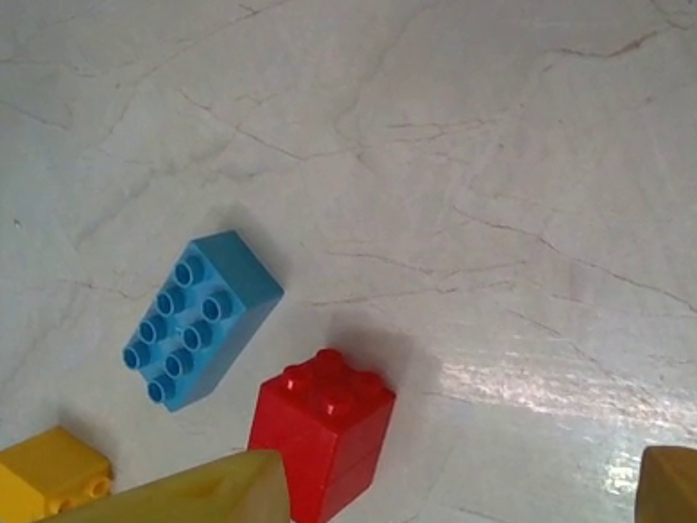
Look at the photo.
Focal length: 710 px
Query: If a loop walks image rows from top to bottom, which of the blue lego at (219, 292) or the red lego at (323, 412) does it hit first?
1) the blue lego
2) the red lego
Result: 1
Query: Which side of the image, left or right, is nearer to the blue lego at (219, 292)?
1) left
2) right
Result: 1
